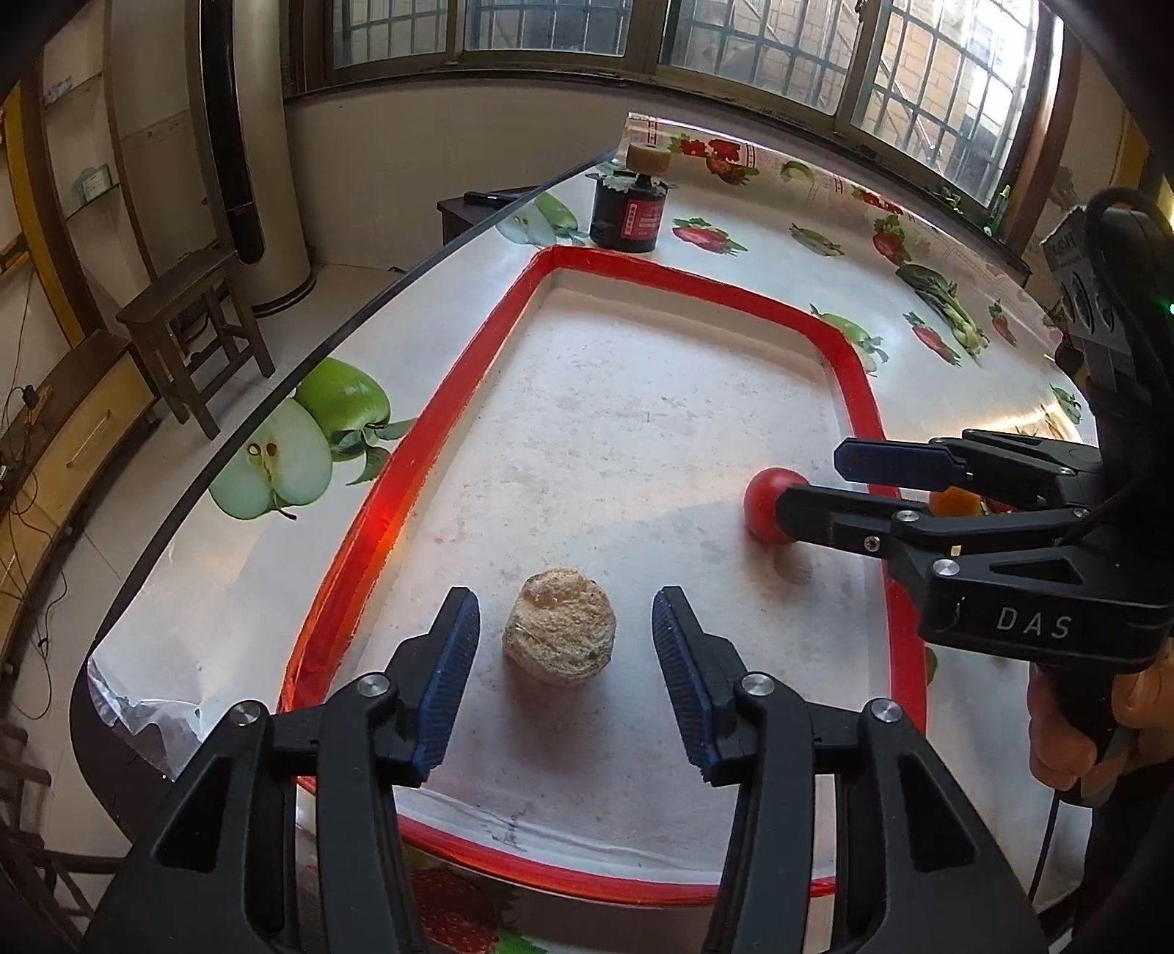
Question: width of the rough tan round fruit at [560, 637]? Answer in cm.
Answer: 3.0 cm

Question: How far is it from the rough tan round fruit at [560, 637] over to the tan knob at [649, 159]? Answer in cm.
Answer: 33.2 cm

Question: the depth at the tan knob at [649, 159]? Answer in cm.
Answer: 27.5 cm

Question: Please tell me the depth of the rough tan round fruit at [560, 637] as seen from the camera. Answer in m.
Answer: 0.121 m

